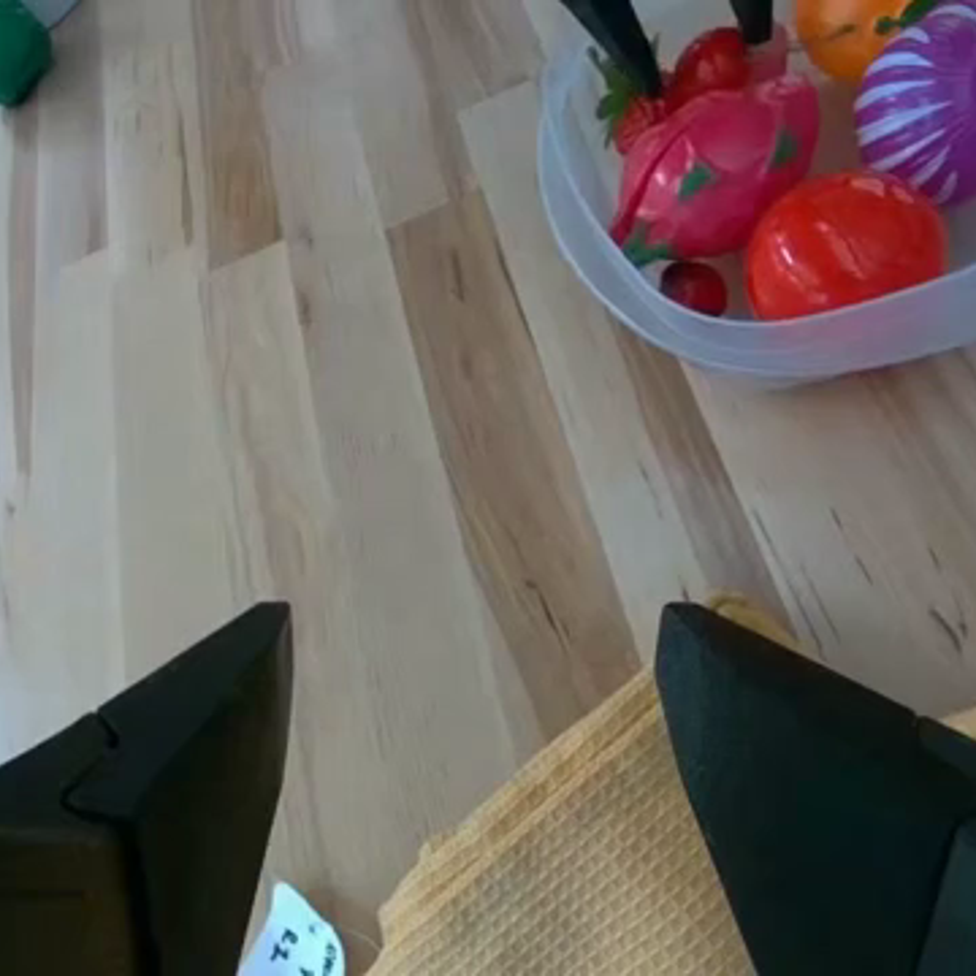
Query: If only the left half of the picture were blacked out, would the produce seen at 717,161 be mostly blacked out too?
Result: no
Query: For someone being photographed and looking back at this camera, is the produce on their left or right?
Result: left
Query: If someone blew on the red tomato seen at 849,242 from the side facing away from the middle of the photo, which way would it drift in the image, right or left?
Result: left
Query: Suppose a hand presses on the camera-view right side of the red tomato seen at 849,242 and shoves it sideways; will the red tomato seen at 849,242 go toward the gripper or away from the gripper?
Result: toward the gripper
